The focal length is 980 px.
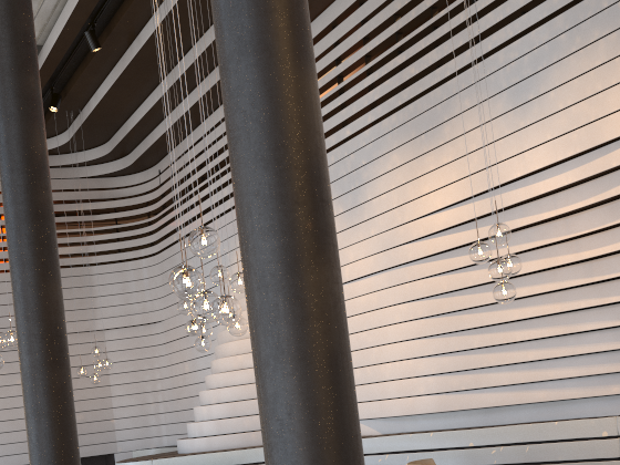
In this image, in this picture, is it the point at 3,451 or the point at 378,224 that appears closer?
the point at 378,224

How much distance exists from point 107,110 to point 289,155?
36.1 ft

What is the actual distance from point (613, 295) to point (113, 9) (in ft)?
22.8

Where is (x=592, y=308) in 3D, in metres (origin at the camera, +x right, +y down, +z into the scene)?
(2.27, 0.60, 7.72)

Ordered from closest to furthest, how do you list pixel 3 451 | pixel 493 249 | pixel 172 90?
1. pixel 493 249
2. pixel 172 90
3. pixel 3 451

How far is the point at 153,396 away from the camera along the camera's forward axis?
50.7 ft

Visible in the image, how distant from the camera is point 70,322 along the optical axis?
614 inches

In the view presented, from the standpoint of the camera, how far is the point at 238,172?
373cm

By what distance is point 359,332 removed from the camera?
999cm

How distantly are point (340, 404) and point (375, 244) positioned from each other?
6174 mm

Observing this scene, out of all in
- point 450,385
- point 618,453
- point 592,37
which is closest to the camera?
point 592,37

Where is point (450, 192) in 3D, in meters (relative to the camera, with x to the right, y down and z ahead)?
(1.22, -0.35, 8.56)

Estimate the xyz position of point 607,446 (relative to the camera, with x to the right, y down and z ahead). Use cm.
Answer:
(245, 176, 781)

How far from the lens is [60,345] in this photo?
7.53 metres

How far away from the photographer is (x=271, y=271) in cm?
359

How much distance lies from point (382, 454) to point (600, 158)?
12.7 ft

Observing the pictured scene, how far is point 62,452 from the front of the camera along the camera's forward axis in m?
7.34

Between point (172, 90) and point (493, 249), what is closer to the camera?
point (493, 249)

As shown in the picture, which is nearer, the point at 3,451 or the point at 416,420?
the point at 416,420

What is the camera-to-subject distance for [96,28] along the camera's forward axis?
1216 centimetres

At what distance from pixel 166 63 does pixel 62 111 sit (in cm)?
265

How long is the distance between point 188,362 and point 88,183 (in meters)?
3.75

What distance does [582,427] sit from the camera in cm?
797
